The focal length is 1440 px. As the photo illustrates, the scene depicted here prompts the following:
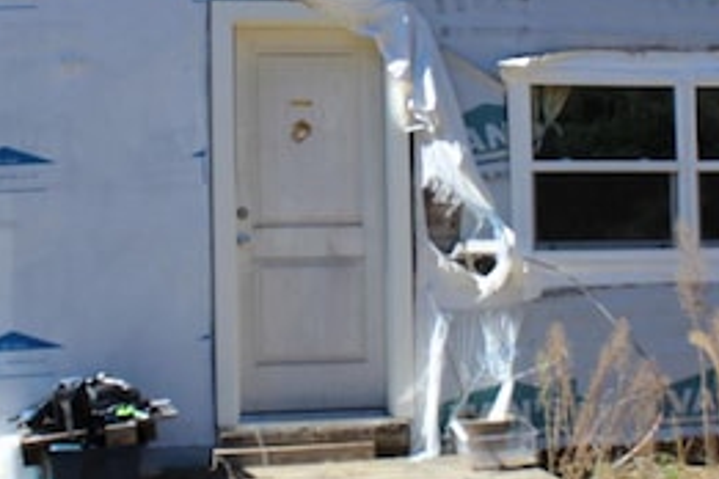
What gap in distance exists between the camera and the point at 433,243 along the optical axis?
776 centimetres

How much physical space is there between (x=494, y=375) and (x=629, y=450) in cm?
93

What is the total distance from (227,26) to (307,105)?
0.65 m

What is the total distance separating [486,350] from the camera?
25.7 feet

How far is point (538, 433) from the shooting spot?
791 cm

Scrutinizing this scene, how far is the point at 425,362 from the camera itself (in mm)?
7801

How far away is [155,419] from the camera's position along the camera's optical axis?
6932 millimetres

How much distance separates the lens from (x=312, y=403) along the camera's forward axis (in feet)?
26.2

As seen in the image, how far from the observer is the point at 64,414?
6751 millimetres

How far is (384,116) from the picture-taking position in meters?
7.98

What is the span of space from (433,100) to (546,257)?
115 cm

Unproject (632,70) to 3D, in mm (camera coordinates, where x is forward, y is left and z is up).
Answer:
(8138, -1543, 961)

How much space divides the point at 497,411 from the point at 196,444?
1.61 m

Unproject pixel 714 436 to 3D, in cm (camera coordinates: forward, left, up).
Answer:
(827, -201, -111)

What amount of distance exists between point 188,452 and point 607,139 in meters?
2.92

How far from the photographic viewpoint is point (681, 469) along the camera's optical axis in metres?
7.90

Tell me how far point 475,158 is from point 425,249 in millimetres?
578

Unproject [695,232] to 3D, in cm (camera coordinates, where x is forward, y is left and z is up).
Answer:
(814, -189, 4)
